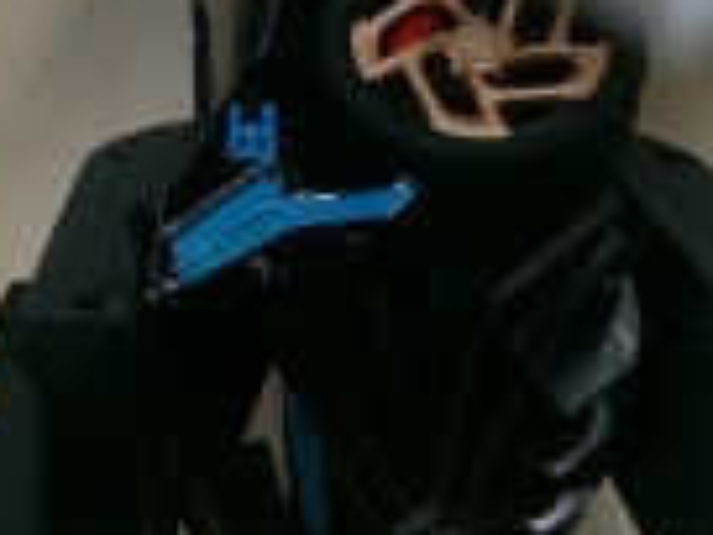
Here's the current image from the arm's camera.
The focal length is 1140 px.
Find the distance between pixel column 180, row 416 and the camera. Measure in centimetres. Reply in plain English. Pixel column 180, row 416 is at a depth of 8.4 cm.
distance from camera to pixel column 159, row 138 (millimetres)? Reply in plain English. From where the picture was taken, pixel column 159, row 138 is about 98 mm away.
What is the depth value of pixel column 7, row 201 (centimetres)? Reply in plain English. Along the camera's viewing axis, pixel column 7, row 201 is 15.4 cm out.
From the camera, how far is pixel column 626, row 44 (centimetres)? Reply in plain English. From the viewpoint of this photo, pixel column 626, row 44 is 8.0 cm away.
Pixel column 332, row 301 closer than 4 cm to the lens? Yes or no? No
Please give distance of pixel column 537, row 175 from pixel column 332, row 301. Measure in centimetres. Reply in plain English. As the crow flies, pixel column 537, row 175 to pixel column 332, row 301 is 1.7 cm.
